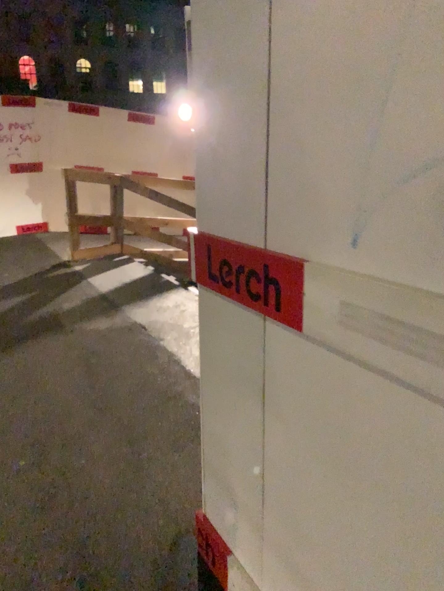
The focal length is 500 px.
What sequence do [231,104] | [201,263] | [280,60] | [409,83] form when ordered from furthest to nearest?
[201,263]
[231,104]
[280,60]
[409,83]

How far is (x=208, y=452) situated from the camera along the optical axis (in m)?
1.60

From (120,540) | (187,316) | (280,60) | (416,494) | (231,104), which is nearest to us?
(416,494)

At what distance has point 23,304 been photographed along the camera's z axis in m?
4.41

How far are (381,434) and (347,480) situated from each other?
17cm

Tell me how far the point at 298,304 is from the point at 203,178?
484mm

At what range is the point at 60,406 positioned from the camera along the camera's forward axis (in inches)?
105

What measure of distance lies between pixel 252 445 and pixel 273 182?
685 mm

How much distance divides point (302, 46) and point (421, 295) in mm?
502

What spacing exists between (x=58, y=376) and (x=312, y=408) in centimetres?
235

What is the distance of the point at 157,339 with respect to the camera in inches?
140

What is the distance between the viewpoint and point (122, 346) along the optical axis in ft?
11.3

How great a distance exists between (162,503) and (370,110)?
167 cm

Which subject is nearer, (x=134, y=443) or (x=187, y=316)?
(x=134, y=443)

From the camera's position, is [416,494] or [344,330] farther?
[416,494]

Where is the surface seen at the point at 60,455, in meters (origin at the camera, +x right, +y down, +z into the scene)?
(-0.74, 0.76, 2.27)

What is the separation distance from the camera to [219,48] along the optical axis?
115 centimetres

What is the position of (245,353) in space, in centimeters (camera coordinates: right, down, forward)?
(6, 16, 126)

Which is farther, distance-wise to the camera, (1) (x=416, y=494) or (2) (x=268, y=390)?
(2) (x=268, y=390)

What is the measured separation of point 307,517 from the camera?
1104 mm

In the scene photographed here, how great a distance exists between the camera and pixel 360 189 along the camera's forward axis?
84 centimetres

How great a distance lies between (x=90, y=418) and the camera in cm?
256

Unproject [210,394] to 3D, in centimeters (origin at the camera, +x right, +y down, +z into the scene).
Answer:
(-3, 32, 148)
